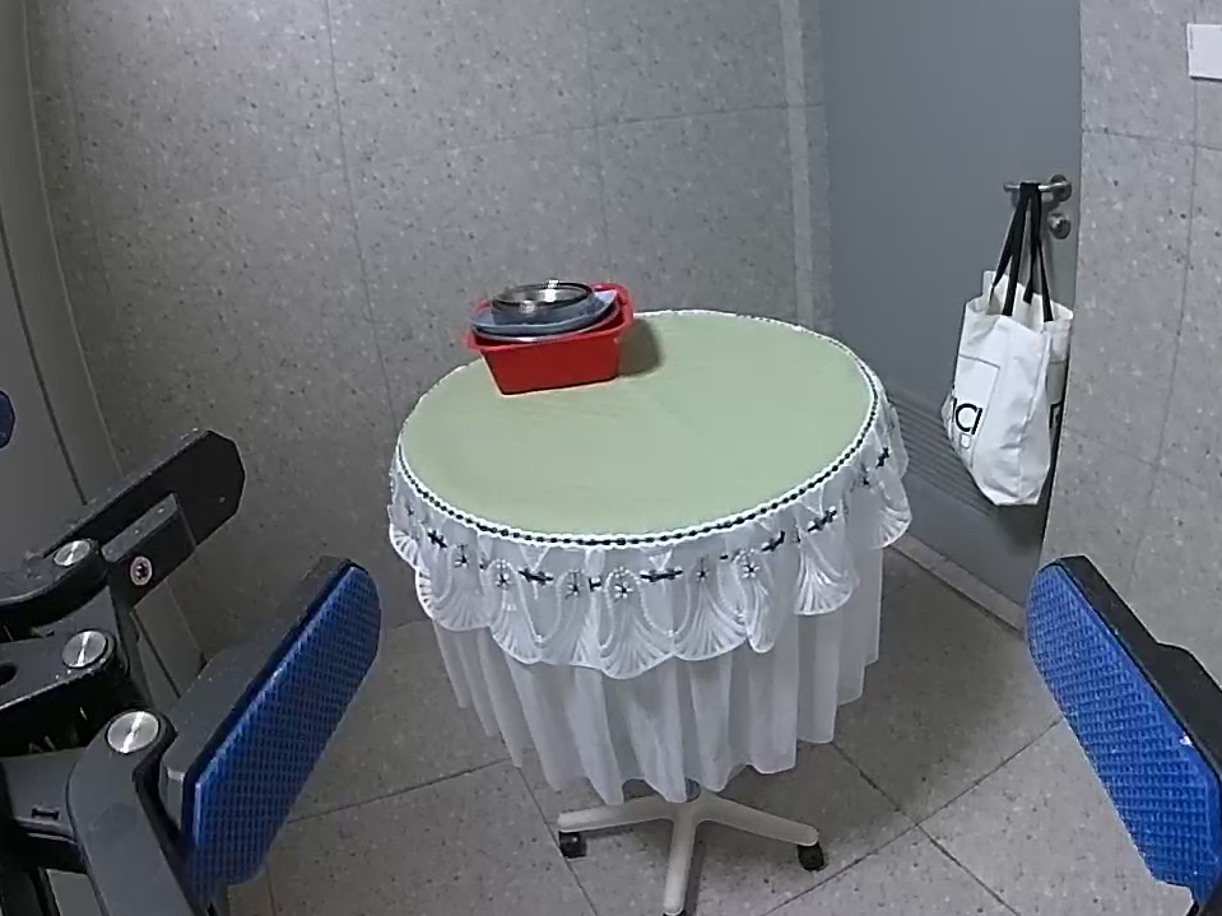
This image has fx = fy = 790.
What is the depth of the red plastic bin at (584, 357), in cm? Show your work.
Physical size ~ 19.3 cm
Edge pixels: (489, 370), (632, 323)
Size in pixels = sqrt((632 - 489)**2 + (370 - 323)**2) = 151 px
Depth = focal length * physical size / size in pixels = 790 * 19.3 / 151 = 101.0 cm
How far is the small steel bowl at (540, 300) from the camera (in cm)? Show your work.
Physical size ~ 15.0 cm
Edge pixels: (492, 308), (593, 294)
Size in pixels = sqrt((593 - 492)**2 + (308 - 294)**2) = 102 px
Depth = focal length * physical size / size in pixels = 790 * 15.0 / 102 = 116.2 cm
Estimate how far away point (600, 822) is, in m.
1.243
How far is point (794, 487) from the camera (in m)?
0.743
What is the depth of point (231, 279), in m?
1.507
